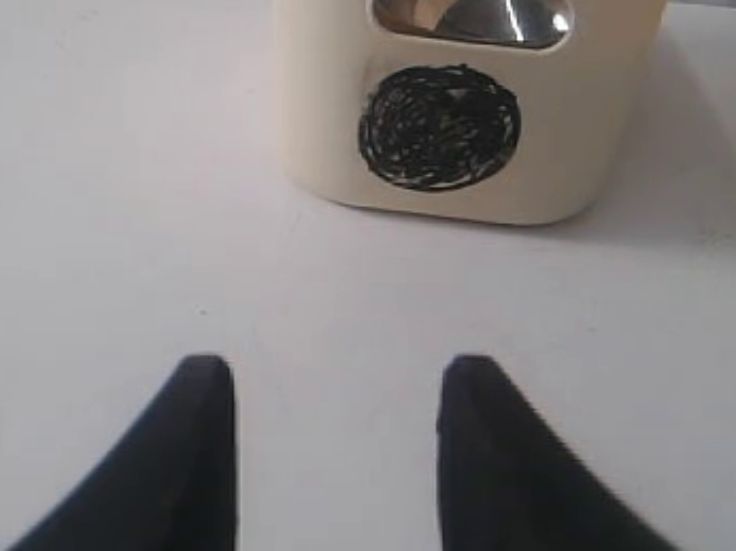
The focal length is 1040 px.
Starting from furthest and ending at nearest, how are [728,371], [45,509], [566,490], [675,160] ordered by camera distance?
[675,160] > [728,371] > [45,509] > [566,490]

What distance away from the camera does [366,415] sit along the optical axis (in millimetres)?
374

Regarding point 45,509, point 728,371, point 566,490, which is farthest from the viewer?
point 728,371

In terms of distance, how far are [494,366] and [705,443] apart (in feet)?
0.25

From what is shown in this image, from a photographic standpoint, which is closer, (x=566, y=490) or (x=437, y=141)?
(x=566, y=490)

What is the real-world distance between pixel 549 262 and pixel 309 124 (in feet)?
0.40

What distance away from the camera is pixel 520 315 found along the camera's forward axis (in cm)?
42.9

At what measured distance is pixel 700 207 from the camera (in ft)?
1.69

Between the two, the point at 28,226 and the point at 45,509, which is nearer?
the point at 45,509

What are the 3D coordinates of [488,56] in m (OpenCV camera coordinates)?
(0.048, -0.087, 0.412)

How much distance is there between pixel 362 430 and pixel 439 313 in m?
0.07

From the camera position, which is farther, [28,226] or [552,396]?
[28,226]

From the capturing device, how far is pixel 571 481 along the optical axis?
92 mm

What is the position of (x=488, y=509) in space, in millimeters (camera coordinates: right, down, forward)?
(10, 20, 95)

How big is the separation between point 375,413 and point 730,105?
34.5 cm

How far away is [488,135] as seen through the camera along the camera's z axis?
0.44m

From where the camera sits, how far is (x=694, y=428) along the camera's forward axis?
1.277ft

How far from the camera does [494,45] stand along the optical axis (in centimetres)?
40.8

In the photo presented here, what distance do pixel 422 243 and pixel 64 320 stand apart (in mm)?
157

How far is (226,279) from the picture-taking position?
42.6 centimetres

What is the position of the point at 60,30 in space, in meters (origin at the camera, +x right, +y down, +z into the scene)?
(-0.180, -0.142, 0.594)

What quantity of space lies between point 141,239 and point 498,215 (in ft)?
0.52

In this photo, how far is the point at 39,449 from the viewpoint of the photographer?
34.4 cm
